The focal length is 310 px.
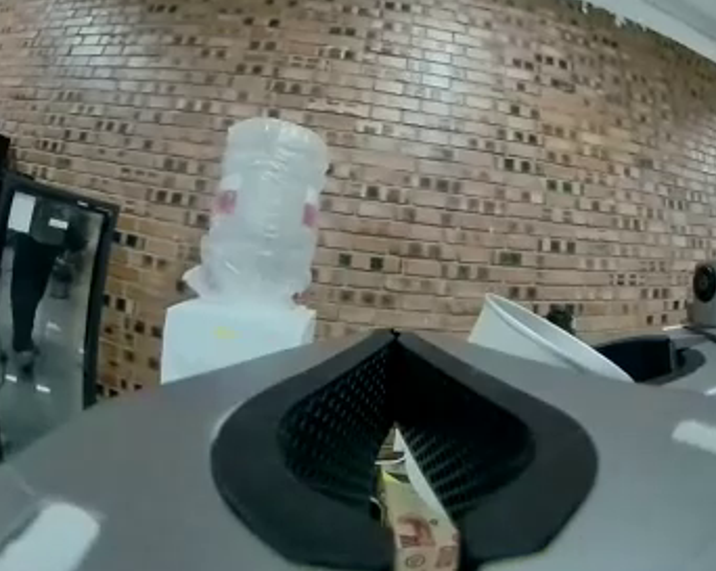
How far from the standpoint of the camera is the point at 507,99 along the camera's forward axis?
38.86 inches

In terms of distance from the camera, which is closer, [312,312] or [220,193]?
[220,193]

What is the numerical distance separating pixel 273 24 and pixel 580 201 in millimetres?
1438

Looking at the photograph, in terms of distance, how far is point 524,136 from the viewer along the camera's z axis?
100.3cm

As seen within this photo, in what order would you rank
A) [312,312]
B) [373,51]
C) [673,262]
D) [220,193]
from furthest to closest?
[673,262]
[373,51]
[312,312]
[220,193]

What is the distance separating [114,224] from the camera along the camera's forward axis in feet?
2.91

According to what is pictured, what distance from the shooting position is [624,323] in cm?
107.9

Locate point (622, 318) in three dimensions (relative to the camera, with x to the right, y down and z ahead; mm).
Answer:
(1058, 205, 1076)

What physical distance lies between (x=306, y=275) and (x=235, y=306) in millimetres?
178

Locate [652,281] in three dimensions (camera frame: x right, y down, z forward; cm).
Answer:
(125.2, 7.1, 106.6)

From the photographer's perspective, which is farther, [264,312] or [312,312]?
[312,312]

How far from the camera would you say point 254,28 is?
948 mm

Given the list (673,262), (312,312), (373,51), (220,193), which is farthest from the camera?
(673,262)

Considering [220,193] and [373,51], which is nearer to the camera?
[220,193]

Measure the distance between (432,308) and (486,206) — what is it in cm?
40.6

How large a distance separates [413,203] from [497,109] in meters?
0.51

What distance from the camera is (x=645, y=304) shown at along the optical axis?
3.524ft

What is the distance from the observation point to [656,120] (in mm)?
999

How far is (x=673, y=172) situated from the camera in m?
1.02

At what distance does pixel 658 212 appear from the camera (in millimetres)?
1039

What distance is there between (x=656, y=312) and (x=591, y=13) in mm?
1530

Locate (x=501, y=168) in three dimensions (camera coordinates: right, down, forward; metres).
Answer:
(0.524, -0.407, 1.014)

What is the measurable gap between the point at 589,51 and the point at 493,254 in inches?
44.70
